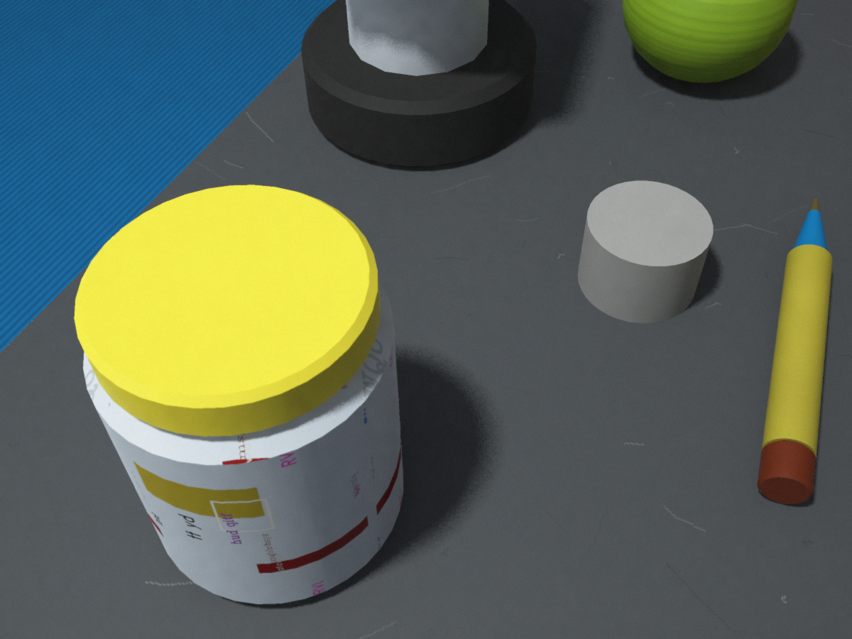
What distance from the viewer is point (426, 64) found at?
38.6 centimetres

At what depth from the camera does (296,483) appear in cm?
22.3

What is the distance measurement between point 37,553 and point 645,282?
0.724 ft

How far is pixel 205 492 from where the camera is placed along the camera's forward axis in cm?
22.0

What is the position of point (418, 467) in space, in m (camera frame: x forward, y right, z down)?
(0.305, -0.002, 0.049)

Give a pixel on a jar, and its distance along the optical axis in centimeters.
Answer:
(249,387), 20.0 centimeters

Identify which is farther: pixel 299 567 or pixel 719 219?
pixel 719 219

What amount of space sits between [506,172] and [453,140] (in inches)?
1.11

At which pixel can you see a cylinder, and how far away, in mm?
(643,250), 326 mm

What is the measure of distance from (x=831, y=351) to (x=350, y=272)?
0.201 m

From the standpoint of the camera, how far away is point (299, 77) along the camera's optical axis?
449 mm

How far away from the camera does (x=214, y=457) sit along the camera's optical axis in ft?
0.690

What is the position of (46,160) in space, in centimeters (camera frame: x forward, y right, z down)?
(184.5, -76.2, -31.8)

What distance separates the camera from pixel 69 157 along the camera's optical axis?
185.0 cm

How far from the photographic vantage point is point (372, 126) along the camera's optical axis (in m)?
0.387

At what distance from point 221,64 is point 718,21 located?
181.5 cm

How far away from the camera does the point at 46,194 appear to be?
1778mm

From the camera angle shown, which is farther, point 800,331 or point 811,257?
point 811,257

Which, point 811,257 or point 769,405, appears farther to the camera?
point 811,257
